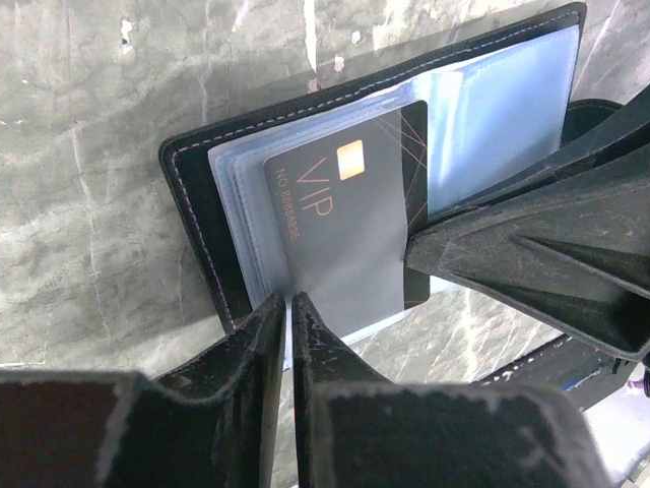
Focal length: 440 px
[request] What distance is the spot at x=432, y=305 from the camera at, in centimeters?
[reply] 21.1
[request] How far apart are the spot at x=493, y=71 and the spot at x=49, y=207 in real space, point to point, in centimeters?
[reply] 14.1
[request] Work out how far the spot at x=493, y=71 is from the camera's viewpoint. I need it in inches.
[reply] 5.9
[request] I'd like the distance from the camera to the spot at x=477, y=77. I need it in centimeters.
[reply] 14.7
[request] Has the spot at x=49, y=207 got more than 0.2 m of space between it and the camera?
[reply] no
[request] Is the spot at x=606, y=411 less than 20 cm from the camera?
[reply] no
